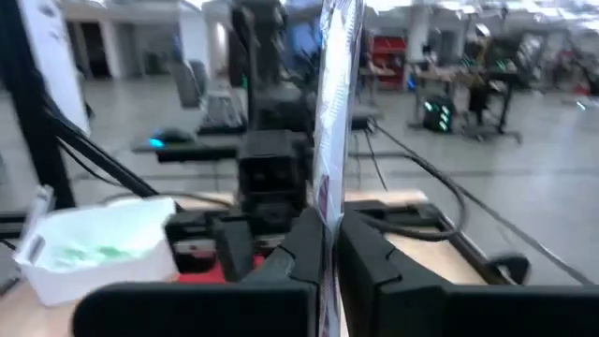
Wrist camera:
What's the depth to point <195, 316>? Tell me briefly.
The distance between the lens and point <195, 316> is 4 centimeters.
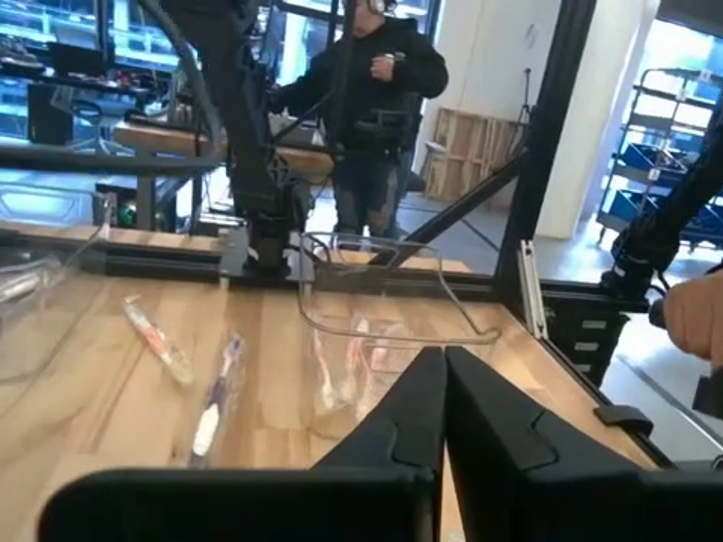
What's the depth to point <311, 295>? Tell me briefly.
The distance between the lens and point <311, 295> is 67 centimeters.
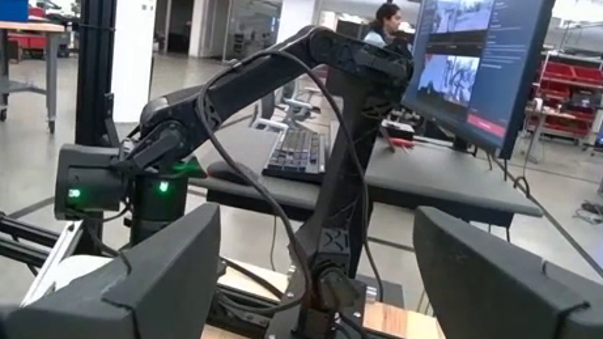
What's the depth to point <584, 50>? Tell me briefly.
The distance between the lens and point <584, 50> is 485 centimeters.
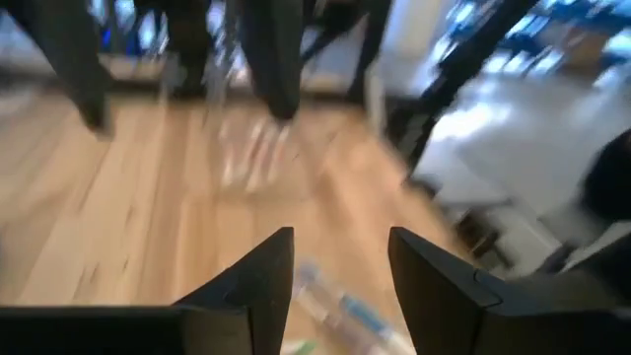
What's the depth to point <32, 171>? Tell me briefly.
The distance between the lens and point <32, 171> is 41 centimeters.
